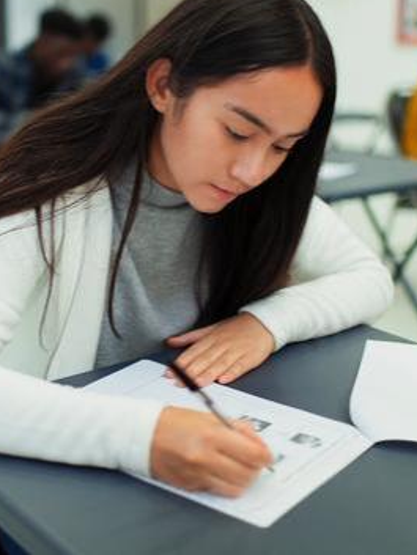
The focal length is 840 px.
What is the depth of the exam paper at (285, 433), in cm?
80.7
